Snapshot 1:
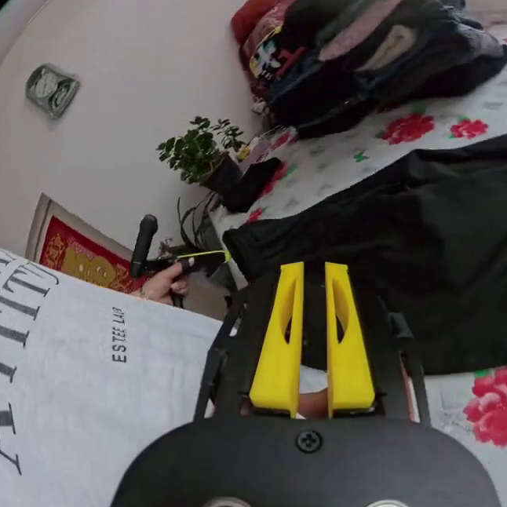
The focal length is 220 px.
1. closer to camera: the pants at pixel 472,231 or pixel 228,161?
The pants at pixel 472,231 is nearer.
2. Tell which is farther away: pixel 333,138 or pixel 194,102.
Pixel 194,102, I'd say.
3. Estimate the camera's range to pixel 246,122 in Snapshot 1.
I'd estimate 119.3 cm.
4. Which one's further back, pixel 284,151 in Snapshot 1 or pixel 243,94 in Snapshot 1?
Pixel 243,94 in Snapshot 1 is more distant.
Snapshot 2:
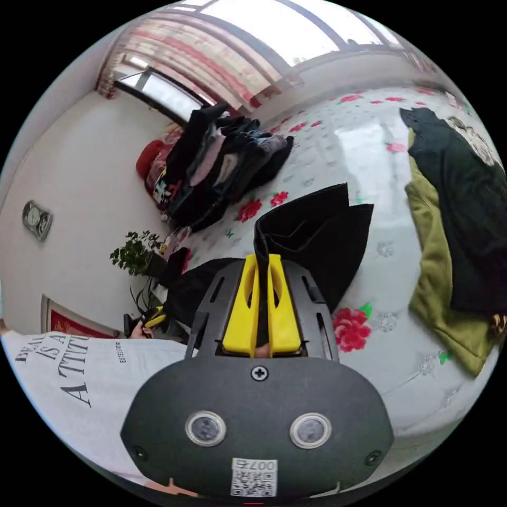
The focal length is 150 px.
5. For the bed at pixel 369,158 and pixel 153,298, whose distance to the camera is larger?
pixel 153,298
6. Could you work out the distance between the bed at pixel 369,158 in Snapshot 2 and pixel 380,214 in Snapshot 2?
Close to 20.1 cm.
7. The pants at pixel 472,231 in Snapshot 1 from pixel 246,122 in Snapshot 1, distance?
About 131.3 cm.
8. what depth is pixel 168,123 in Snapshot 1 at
Roughly 109.2 cm from the viewpoint.
